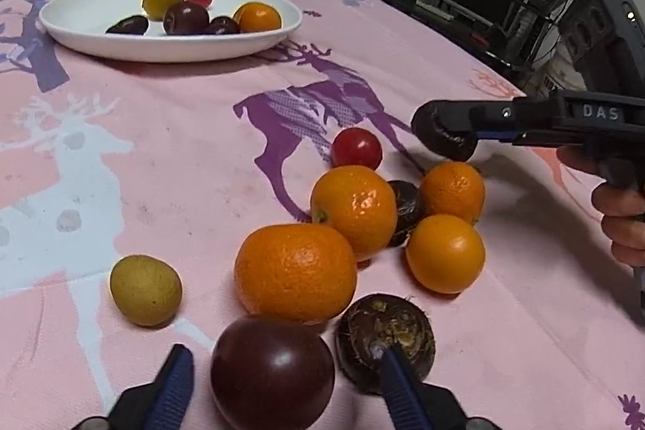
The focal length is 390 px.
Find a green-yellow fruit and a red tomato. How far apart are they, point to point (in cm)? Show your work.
Green-yellow fruit: pixel (145, 290), depth ≈ 12.9 cm
Red tomato: pixel (356, 148), depth ≈ 21.3 cm
Offset in the image plane ≈ 11.6 cm
Depth offset = 21.3 − 12.9 = 8.4 cm
Straight-line distance = √(offset in the image plane² + depth offset²) = √(11.6² + 8.4²) = 14.3 cm
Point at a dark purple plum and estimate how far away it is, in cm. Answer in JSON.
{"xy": [271, 378], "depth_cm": 10.3}
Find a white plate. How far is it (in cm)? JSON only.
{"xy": [90, 38], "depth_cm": 21.8}
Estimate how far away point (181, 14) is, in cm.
26.6
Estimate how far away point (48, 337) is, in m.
0.12
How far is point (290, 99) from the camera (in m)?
0.27
